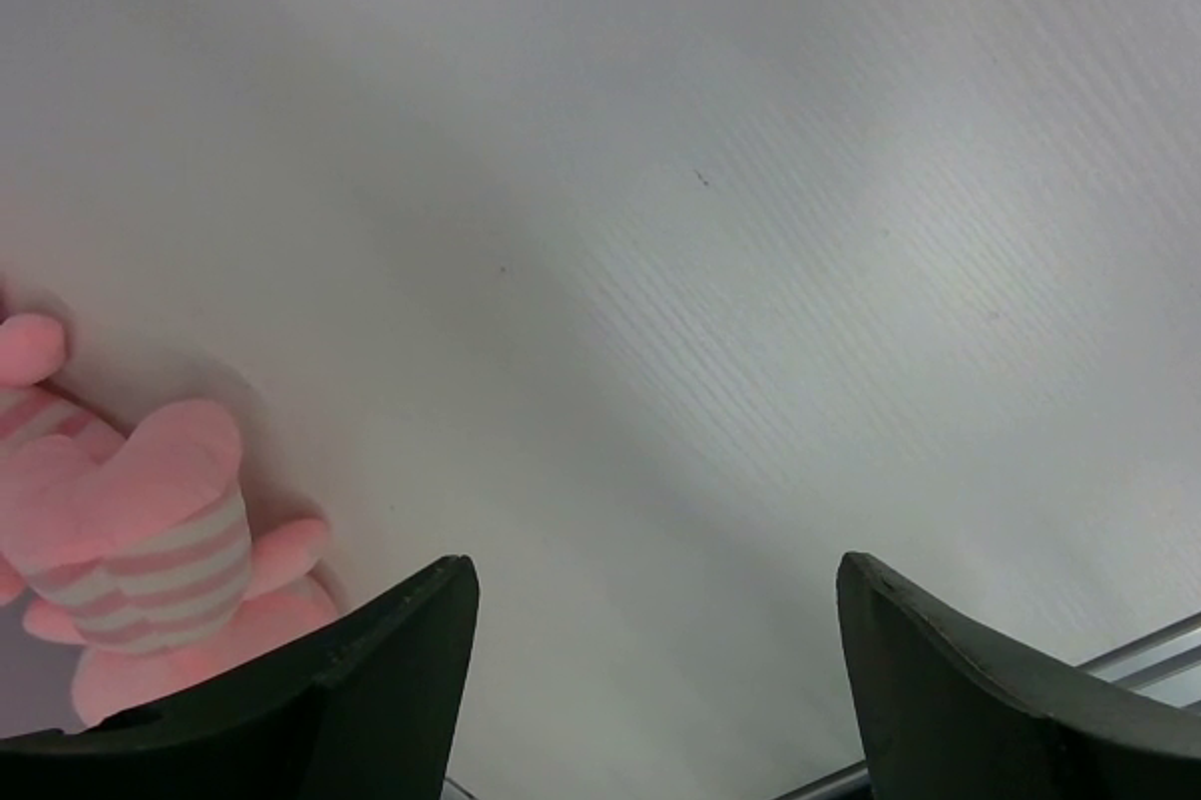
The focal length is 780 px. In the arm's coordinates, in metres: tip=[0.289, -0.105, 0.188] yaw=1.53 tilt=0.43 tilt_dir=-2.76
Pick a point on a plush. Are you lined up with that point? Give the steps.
Plush: at (134, 551)
Where the gripper would land: (742, 318)
Offset right in the picture ≈ -0.222 m
Offset up in the picture ≈ -0.075 m
Picture right, in the arm's axes = (cos(yaw), sin(yaw)) = (cos(1.53), sin(1.53)) = (0.041, 0.999)
Picture up, in the arm's axes = (-sin(yaw), cos(yaw)) = (-0.999, 0.041)
Move = offset right * picture right + offset up * picture up = -0.222 * (0.041, 0.999) + (-0.075) * (-0.999, 0.041) = (0.066, -0.225) m
Goal = tip + move = (0.289, -0.105) + (0.066, -0.225) = (0.355, -0.330) m
Distance to move = sqrt(0.066^2 + (-0.225)^2) = 0.234 m
Lined up (within 0.02 m)? 0.234 >= 0.02, so no
